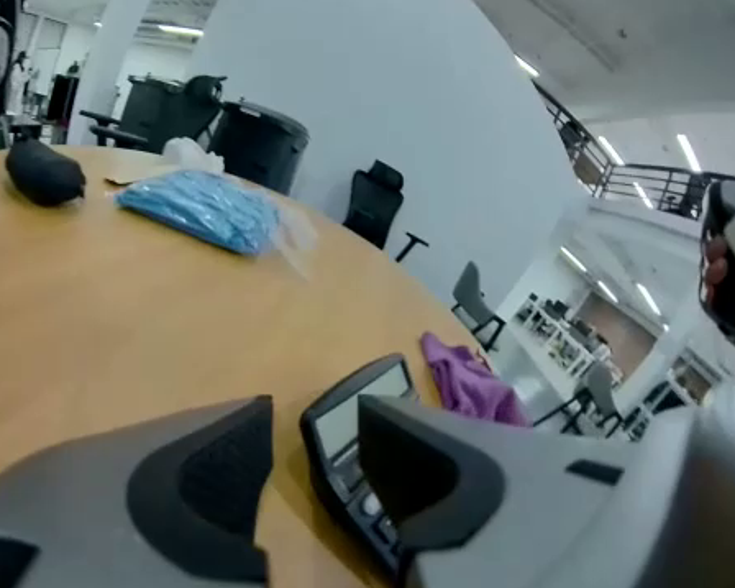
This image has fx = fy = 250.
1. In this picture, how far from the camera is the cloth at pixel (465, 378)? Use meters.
0.3 metres
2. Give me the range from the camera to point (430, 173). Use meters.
2.0 metres
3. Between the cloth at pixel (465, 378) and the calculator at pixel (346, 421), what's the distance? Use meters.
0.2 metres
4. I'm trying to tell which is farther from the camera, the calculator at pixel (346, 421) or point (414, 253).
point (414, 253)
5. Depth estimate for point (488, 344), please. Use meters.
1.6 metres
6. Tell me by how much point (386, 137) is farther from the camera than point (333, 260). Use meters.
1.4 metres
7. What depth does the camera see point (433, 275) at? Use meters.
2.4 metres
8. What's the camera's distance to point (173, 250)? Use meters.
0.2 metres
